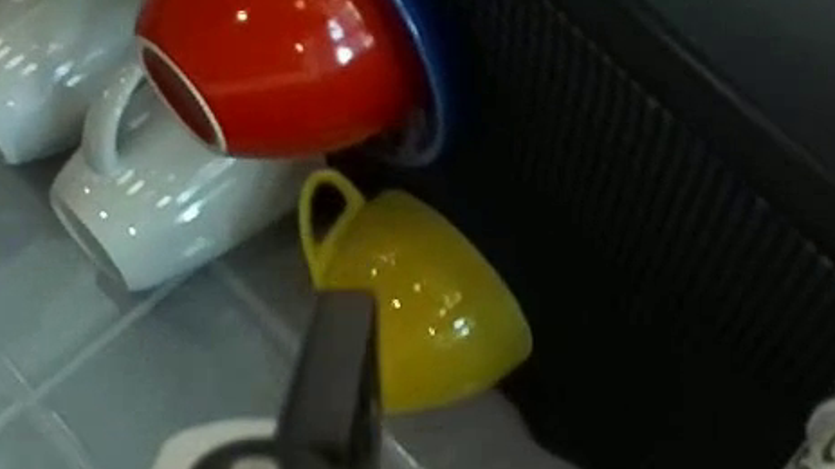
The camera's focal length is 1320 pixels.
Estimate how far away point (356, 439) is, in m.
0.132
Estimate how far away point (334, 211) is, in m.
0.563
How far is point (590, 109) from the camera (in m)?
0.363
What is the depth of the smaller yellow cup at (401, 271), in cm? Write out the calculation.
Physical span ≈ 10.5 cm
Edges: (345, 175), (475, 395)
Apparent span = sqrt((475 - 345)^2 + (395 - 175)^2) = 256 px
Depth = focal length * physical span / apparent span = 1320 * 10.5 / 256 = 54.1 cm
